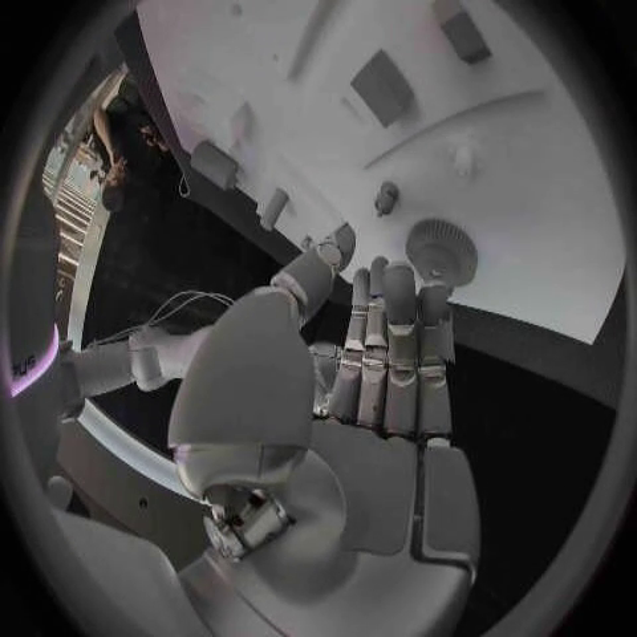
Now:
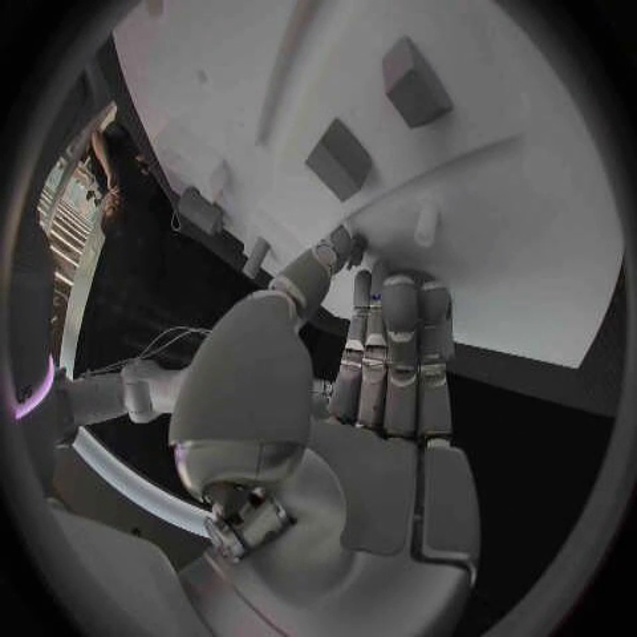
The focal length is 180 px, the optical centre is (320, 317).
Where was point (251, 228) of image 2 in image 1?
[269, 180]
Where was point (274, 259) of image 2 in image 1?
[290, 214]
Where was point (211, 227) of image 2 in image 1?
[225, 183]
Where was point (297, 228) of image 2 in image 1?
[321, 175]
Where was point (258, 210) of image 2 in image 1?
[279, 156]
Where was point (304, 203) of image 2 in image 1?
[332, 144]
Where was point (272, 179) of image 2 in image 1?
[299, 119]
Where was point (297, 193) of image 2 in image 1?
[327, 132]
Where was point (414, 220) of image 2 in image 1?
[449, 164]
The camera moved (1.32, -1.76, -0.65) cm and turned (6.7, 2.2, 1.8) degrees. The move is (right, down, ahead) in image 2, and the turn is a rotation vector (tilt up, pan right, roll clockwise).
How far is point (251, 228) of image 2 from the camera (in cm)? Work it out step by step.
In image 1: (269, 180)
Lens distortion: too large to triangulate
Depth ≈ 17.7 cm
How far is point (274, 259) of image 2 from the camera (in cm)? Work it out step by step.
In image 1: (290, 214)
Lens distortion: too large to triangulate
Depth ≈ 21.5 cm
